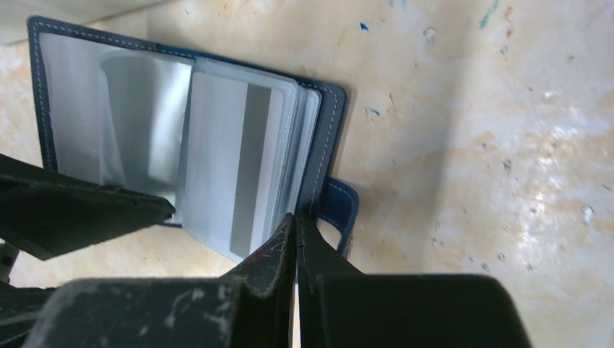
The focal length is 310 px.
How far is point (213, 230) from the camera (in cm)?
16.8
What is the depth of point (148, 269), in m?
0.227
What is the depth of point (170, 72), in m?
0.149
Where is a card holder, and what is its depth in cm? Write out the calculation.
Location: (205, 132)
Endpoints: (36, 110), (350, 188)
Span in the image = √((350 - 36)² + (188 - 110)²) = 324 px
True span ≈ 16.1 cm
Distance = focal length × true span / span in the image = 310 × 16.1 / 324 = 15.4 cm
